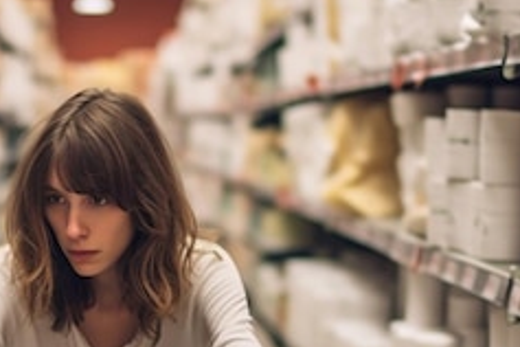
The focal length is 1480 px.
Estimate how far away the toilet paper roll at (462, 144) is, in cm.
343.2
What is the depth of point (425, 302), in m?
3.978
